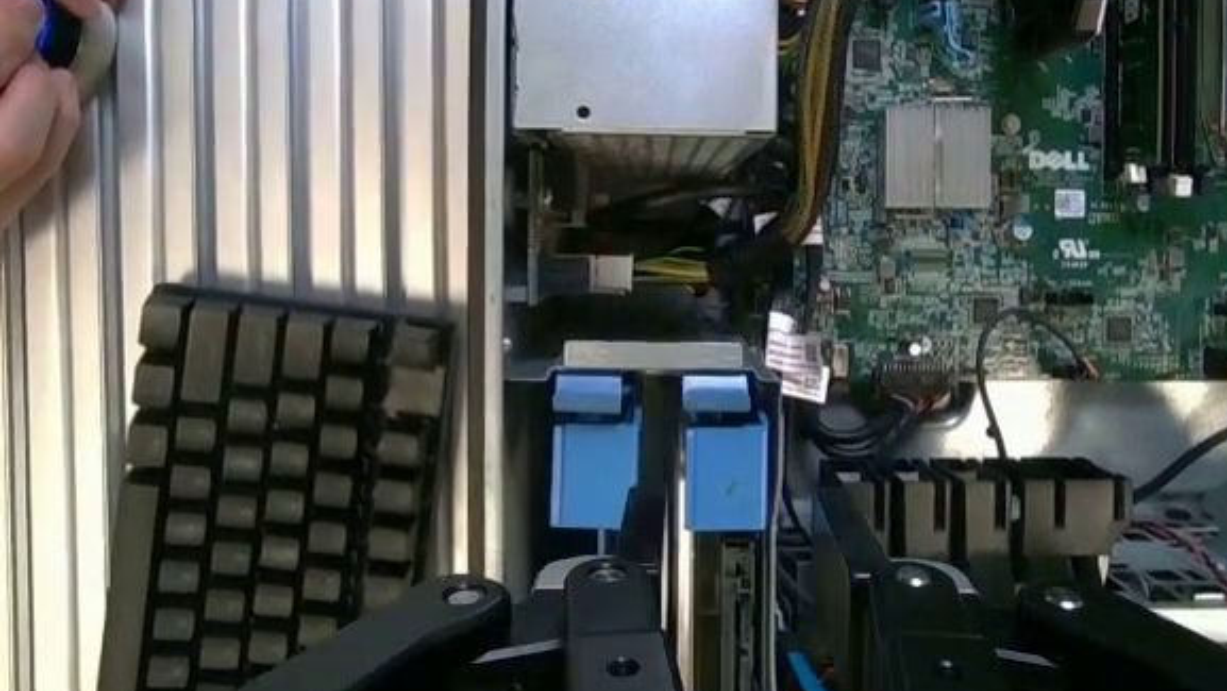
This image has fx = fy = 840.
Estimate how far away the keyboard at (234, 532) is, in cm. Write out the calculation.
Real span ≈ 12.3 cm
Opposite edges: (115, 518), (425, 557)
Span in pixels = √((425 − 115)² + (557 − 518)²) = 312 px
Depth = focal length × real span / span in pixels = 840 × 12.3 / 312 = 33.1 cm
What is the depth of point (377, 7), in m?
0.363
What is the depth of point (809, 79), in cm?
26.8
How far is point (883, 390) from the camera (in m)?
0.348
